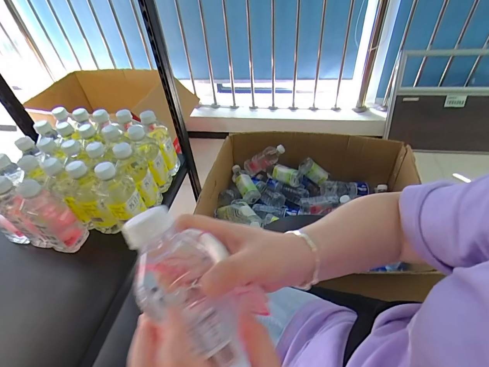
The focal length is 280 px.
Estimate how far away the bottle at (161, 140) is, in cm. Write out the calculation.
Endpoints: (145, 110), (179, 168)
True size ~ 15.9 cm
Size in the image = sqrt((179 - 145)**2 + (168 - 110)**2) = 67 px
Distance = focal length * true size / size in the image = 280 * 15.9 / 67 = 66.4 cm
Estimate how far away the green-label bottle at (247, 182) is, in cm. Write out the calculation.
Endpoints: (233, 166), (255, 202)
True size ~ 16.0 cm
Size in the image = sqrt((255 - 233)**2 + (202 - 166)**2) = 42 px
Distance = focal length * true size / size in the image = 280 * 16.0 / 42 = 106.7 cm
